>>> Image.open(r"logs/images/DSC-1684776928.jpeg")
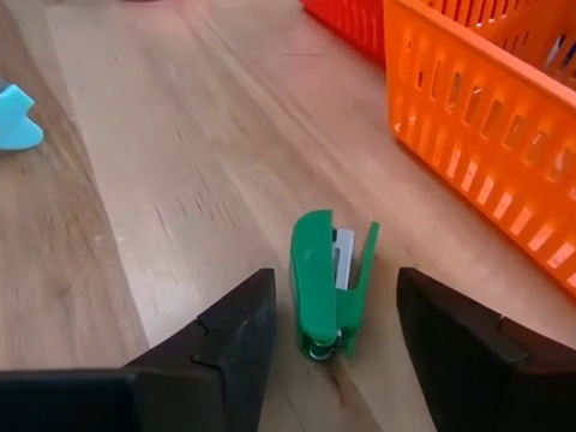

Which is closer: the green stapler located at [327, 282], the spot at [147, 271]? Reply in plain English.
That would be the green stapler located at [327, 282].
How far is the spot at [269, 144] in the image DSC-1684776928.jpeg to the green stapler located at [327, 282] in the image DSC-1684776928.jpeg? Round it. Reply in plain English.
7 centimetres
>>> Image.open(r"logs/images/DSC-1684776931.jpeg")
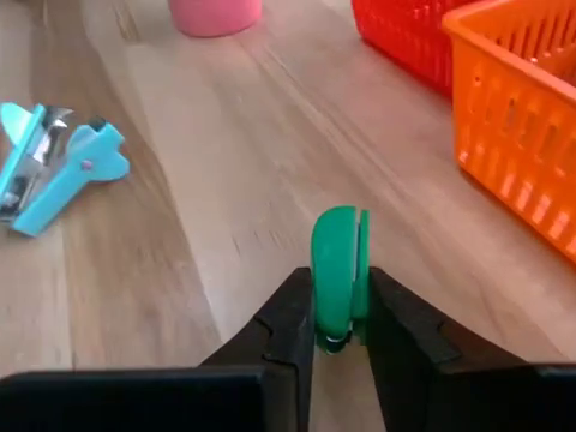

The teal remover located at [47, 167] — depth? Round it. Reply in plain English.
16 centimetres from the camera.
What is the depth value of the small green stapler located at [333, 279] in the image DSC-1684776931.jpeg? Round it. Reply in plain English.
I'd estimate 10 centimetres.
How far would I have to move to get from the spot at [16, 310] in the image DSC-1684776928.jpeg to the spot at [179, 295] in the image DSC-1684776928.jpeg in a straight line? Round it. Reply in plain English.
Just about 5 centimetres.
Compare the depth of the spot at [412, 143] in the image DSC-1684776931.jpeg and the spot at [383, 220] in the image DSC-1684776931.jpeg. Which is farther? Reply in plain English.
The spot at [412, 143] in the image DSC-1684776931.jpeg sits farther back.
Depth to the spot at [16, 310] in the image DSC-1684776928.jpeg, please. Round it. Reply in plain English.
Depth: 11 centimetres.
